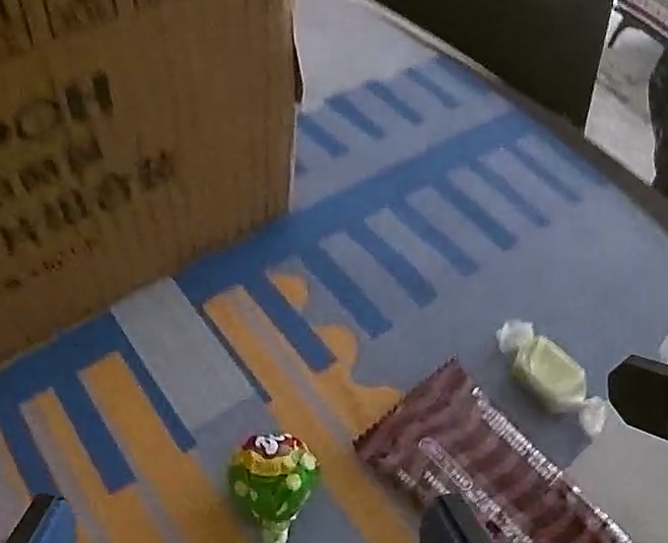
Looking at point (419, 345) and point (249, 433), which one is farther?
point (419, 345)

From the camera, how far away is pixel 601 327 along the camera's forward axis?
21.6 cm

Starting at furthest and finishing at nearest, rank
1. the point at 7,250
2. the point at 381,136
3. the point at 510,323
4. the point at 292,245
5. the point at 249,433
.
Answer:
1. the point at 381,136
2. the point at 292,245
3. the point at 510,323
4. the point at 249,433
5. the point at 7,250

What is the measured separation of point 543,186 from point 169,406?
0.607ft

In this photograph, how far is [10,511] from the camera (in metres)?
0.157

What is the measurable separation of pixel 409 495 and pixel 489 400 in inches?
1.57

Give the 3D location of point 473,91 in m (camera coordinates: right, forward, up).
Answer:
(0.074, 0.303, 0.095)

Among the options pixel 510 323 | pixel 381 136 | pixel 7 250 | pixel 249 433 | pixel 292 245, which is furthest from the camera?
pixel 381 136

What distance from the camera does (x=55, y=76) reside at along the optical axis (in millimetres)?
130

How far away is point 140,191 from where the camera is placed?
0.578 ft

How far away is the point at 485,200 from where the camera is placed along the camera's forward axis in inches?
9.94

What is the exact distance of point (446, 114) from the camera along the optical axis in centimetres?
28.8

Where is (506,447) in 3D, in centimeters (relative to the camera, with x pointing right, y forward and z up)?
(5.4, 17.5, -5.2)

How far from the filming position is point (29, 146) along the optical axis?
0.454 ft

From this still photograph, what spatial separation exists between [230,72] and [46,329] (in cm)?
10.7

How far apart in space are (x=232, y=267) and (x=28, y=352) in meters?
0.081

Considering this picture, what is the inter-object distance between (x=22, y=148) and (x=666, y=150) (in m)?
0.540

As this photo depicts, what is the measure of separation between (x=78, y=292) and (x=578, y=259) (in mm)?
192

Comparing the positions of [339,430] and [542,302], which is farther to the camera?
[542,302]

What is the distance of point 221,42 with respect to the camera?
15.6 centimetres

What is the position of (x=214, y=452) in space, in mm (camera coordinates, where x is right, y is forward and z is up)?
(-36, 176, -55)

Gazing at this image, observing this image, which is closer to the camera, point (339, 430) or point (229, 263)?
point (339, 430)

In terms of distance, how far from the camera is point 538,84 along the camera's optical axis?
2.055 ft
